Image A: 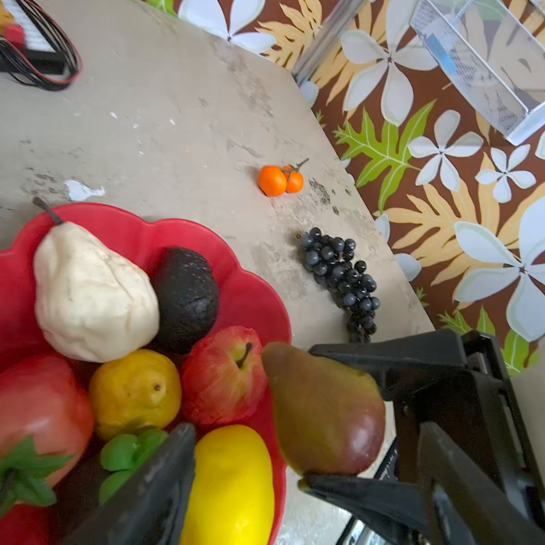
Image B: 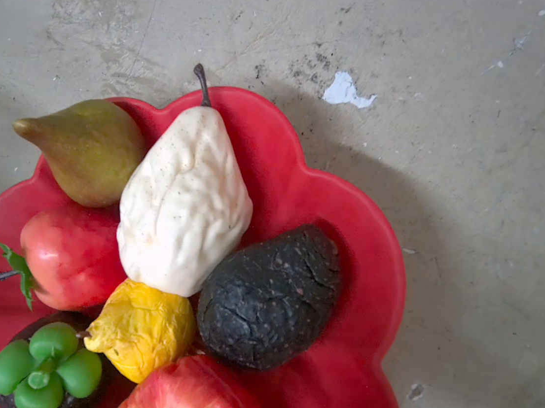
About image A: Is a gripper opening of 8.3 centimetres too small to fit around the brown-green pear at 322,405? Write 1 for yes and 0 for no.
0
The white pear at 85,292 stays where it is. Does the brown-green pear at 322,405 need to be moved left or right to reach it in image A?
left
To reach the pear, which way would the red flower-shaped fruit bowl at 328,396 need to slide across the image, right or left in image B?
left
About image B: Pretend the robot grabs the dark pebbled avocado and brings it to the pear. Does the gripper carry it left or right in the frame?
left
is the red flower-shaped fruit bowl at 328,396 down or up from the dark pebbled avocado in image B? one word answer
down
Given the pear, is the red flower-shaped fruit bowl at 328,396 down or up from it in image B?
down
